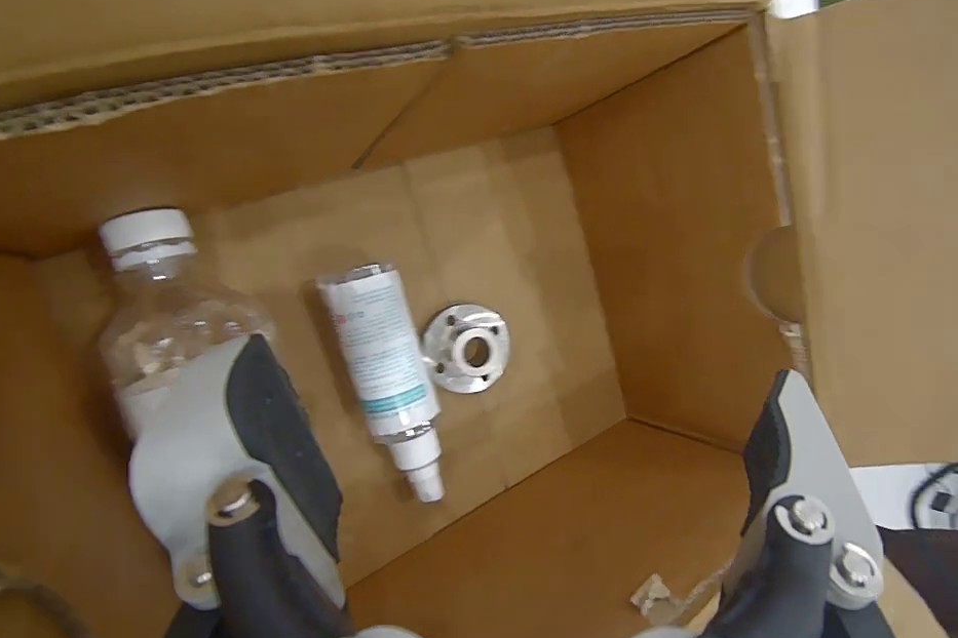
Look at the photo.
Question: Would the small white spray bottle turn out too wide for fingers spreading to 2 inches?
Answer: No.

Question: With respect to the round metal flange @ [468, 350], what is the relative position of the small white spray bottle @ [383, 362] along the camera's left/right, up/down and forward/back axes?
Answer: Left 1.5 inches, down 0.3 inches, back 2.3 inches.

